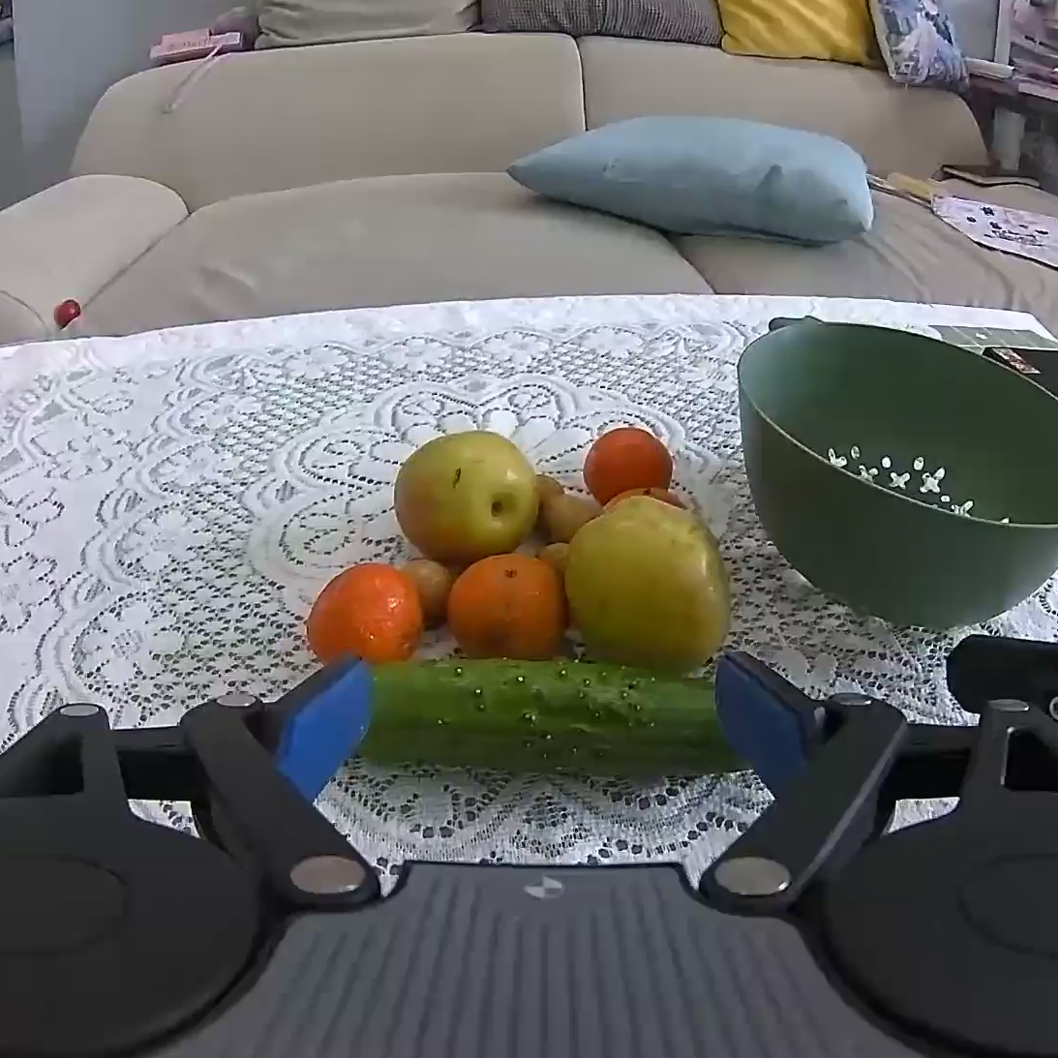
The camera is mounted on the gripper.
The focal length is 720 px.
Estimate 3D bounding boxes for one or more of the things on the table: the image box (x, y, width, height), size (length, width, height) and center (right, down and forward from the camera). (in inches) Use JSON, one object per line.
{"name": "green cucumber", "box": [358, 658, 388, 119], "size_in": [4.9, 1.1, 1.5], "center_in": [0.3, 2.8, 9.3]}

